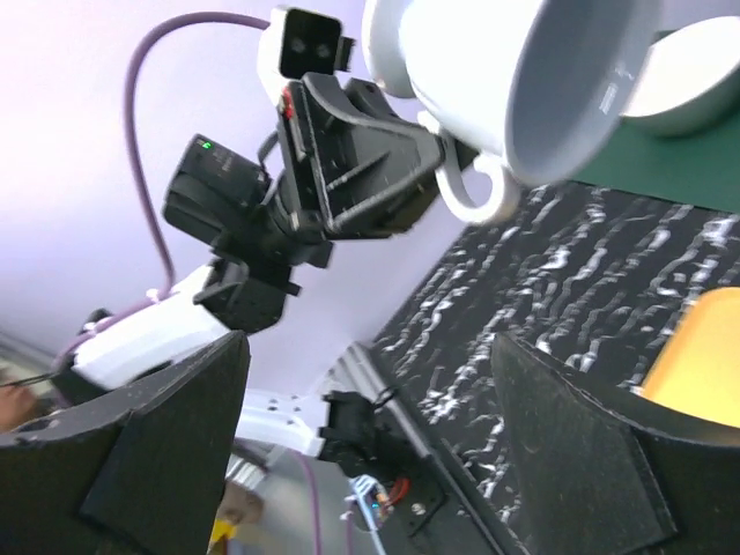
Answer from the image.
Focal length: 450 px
**Side offset from my fingertips to the mug (mm)?**
51 millimeters right

**Give the straight-line distance between the yellow tray at [692, 378] and the tool tip. (Unit: mm)**
409 millimeters

**Along the approach direction, how far must the gripper still advance to reach the mug (mm)?**
61 millimeters

